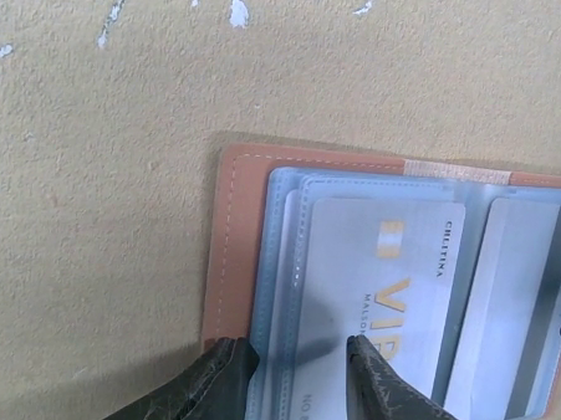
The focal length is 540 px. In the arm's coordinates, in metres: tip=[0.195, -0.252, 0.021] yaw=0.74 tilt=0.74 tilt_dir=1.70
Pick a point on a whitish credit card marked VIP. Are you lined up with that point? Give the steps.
Whitish credit card marked VIP: pixel (384, 291)
Going straight down, the gripper lands at: (291, 345)
Gap right in the picture ≈ 0.031 m
Gap up in the picture ≈ 0.011 m
Picture right, in the arm's axes = (cos(yaw), sin(yaw)) = (cos(0.74), sin(0.74)) = (0.738, 0.674)
Picture up, in the arm's axes = (-sin(yaw), cos(yaw)) = (-0.674, 0.738)
Move = gap right × picture right + gap up × picture up = 0.031 × (0.738, 0.674) + 0.011 × (-0.674, 0.738) = (0.015, 0.029) m
Goal = tip + move = (0.195, -0.252) + (0.015, 0.029) = (0.210, -0.223) m
Length of the move = √(0.015² + 0.029²) = 0.033 m
Lined up (within 0.02 m)? 0.033 ≥ 0.02, so no
